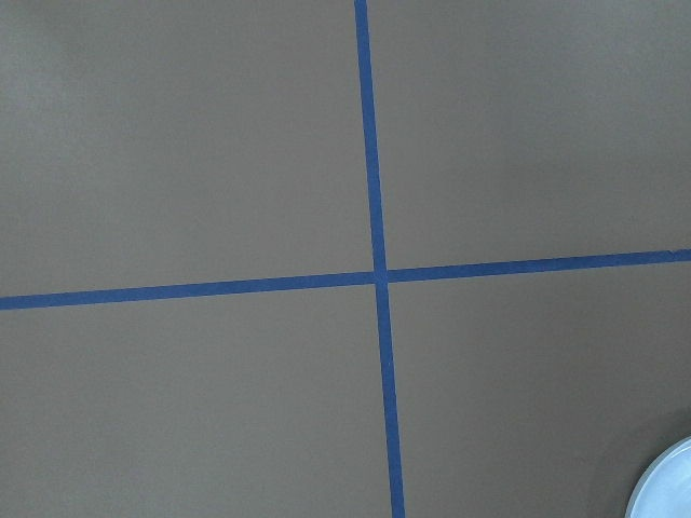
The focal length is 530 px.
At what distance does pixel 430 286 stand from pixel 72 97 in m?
0.33

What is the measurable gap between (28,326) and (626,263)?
19.11 inches

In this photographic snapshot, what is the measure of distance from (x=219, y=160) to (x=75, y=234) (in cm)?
13.1

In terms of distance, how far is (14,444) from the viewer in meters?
0.42

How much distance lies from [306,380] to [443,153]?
0.21 metres

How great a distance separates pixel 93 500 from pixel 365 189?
1.081 ft

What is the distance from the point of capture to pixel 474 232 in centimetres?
42.7

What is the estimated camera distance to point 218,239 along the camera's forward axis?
0.42 metres

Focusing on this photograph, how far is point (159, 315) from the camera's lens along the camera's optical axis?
421 millimetres

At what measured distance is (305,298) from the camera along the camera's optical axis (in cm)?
42.4

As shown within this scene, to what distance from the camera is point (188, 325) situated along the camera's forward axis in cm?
42.1

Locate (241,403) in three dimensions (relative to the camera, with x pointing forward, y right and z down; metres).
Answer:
(0.420, -0.120, 0.115)

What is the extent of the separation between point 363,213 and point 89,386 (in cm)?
25.9

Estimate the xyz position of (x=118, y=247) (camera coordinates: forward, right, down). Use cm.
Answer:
(42.3, -22.0, -0.9)

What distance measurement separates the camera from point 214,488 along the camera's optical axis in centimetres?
41.7

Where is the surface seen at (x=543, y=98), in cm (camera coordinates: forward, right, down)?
(43.0, 12.3, -13.1)

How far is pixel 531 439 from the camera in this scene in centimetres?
42.2

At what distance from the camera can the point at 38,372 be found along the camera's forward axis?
1.375 feet
